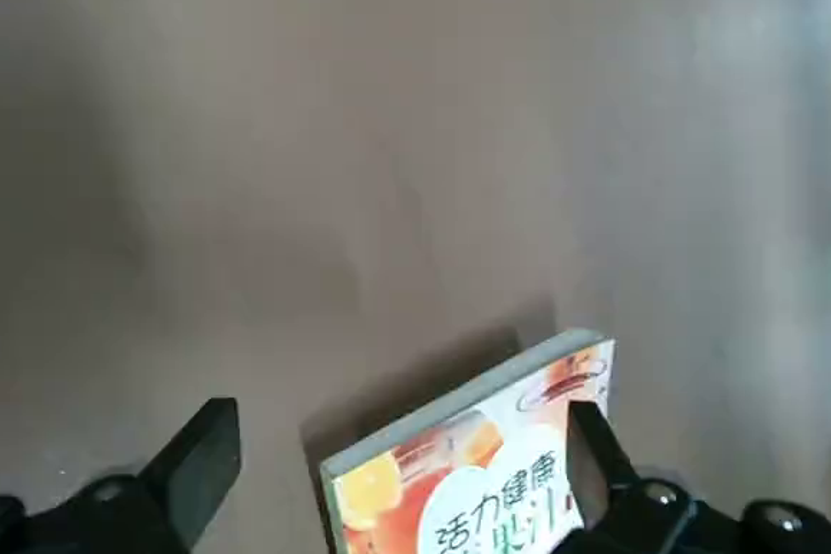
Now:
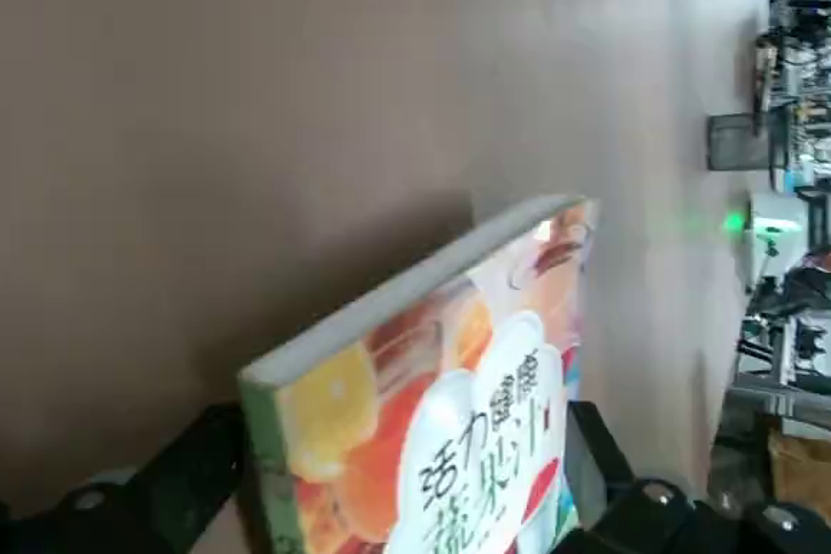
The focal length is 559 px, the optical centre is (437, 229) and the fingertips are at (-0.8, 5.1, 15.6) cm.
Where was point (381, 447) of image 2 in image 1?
[404, 513]
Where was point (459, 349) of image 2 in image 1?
[471, 453]
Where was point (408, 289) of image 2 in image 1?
[430, 416]
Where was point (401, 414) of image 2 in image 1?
[420, 494]
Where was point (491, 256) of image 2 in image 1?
[498, 392]
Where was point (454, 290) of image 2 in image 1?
[463, 417]
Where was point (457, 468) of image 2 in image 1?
[469, 532]
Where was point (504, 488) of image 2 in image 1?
[519, 550]
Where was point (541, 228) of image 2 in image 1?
[548, 369]
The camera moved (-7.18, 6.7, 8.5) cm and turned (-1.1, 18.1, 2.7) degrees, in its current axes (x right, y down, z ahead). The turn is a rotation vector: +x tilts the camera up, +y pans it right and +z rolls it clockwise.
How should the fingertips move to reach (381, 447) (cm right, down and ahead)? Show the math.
In image 1: (404, 513)
Lens distortion: small
Corrected for the turn = (404, 513) rotated by (1.1, -18.1, -2.7) degrees = (233, 524)
Disparity in x = 233 - 381 = -148 px
Pixels from centre = 233 - 437 = -204 px
Depth = (focal length * move right - pixels from centre * move ahead) / disparity = (559 * (-7.18) - (-204) * 8.5) / (-148) = (-4013.62 - (-1734)) / (-148) = -2279.62 / (-148) = 15.4 cm
Right of the camera = (x - centre x) * depth / focal length = (381 - 437) * 15.4 / 559 = -1.5 cm
Down from the camera = (y - centre y) * depth / focal length = (447 - 229) * 15.4 / 559 = 6.0 cm
From the fingertips = (right, down, depth) - fingertips = (-1.5, 6.0, 15.4) - (-0.8, 5.1, 15.6) = (-0.7, 0.9, -0.2) cm
Between the fingers? yes
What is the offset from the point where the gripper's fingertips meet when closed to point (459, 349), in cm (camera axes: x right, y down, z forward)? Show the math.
In image 1: (471, 453)
Lens distortion: small
Corrected for the turn = (471, 453) rotated by (1.1, -18.1, -2.7) degrees = (302, 449)
Disparity in x = 302 - 459 = -157 px
Pixels from centre = 302 - 437 = -135 px
Depth = (focal length * move right - pixels from centre * move ahead) / disparity = (559 * (-7.18) - (-135) * 8.5) / (-157) = (-4013.62 - (-1147.5)) / (-157) = -2866.12 / (-157) = 18.3 cm
Right of the camera = (x - centre x) * depth / focal length = (459 - 437) * 18.3 / 559 = 0.7 cm
Down from the camera = (y - centre y) * depth / focal length = (349 - 229) * 18.3 / 559 = 3.9 cm
From the fingertips = (right, down, depth) - fingertips = (0.7, 3.9, 18.3) - (-0.8, 5.1, 15.6) = (1.5, -1.2, 2.7) cm
Between the fingers? no
